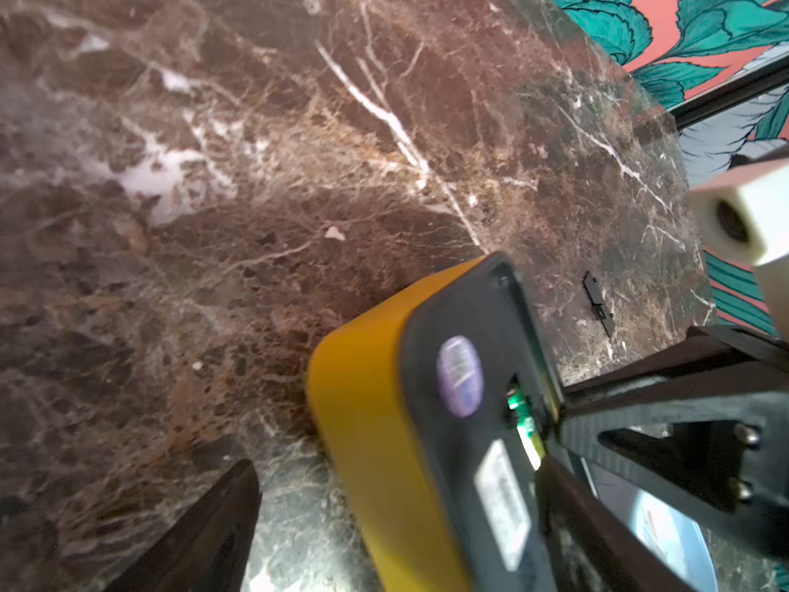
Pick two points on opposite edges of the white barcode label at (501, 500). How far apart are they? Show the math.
Actual size ≈ 3.4 cm
Opposite edges: (485, 453), (521, 554)
Apparent size = √((521 − 485)² + (554 − 453)²) = 107 px
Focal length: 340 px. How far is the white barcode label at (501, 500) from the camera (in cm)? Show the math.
Distance from the camera = focal length × actual size ÷ apparent size = 340 × 3.4 ÷ 107 = 10.8 cm
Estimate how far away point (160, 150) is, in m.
0.115
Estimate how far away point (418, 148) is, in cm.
19.0
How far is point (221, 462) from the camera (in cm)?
11.1
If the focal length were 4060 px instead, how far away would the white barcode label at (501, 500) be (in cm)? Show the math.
Distance from the camera = focal length × actual size ÷ apparent size = 4060 × 3.4 ÷ 107 = 129.0 cm
